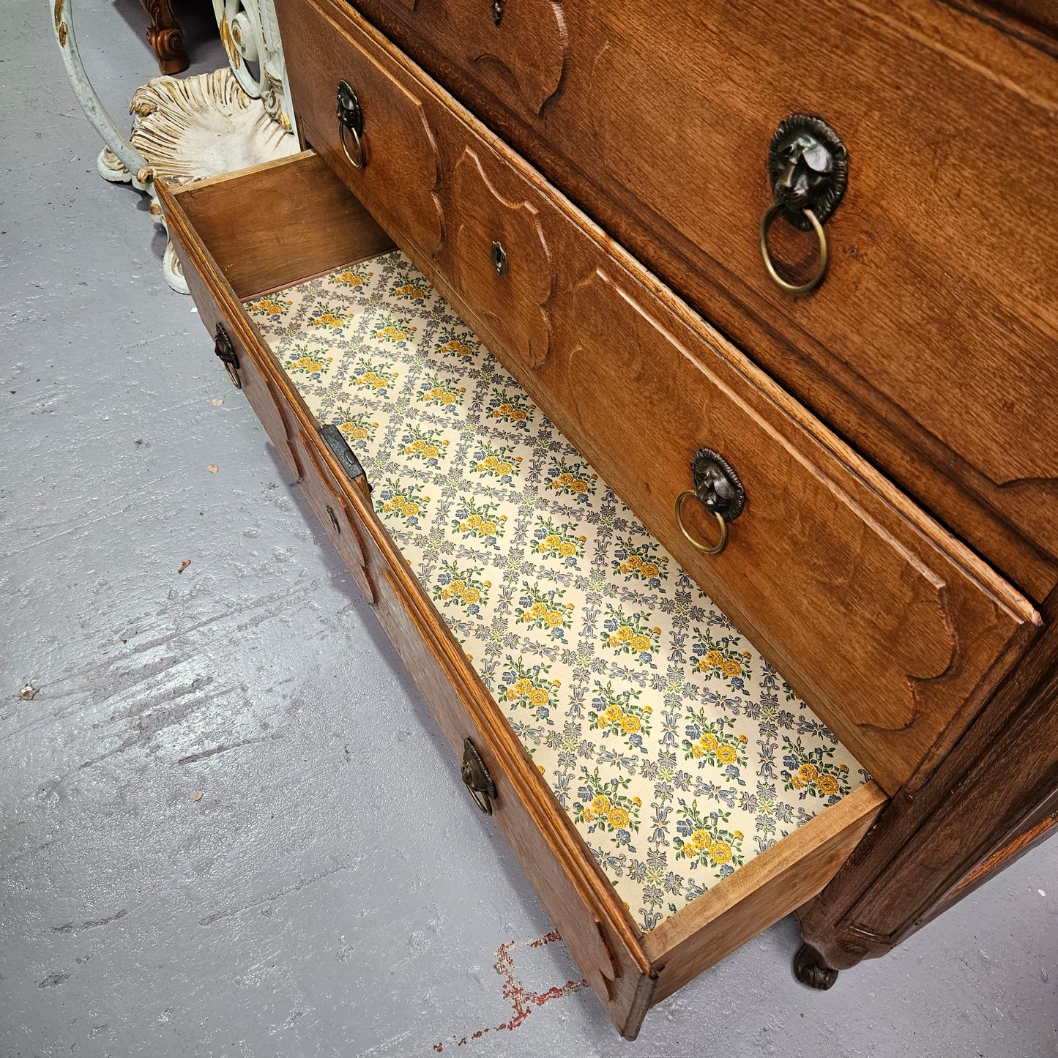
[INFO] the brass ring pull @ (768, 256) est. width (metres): 0.043
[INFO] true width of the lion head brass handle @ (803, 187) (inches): 1.7
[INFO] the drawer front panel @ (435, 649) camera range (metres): 1.099
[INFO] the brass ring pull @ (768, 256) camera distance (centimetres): 89.4
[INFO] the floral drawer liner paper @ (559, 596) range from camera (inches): 49.7
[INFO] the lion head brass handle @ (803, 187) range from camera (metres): 0.856
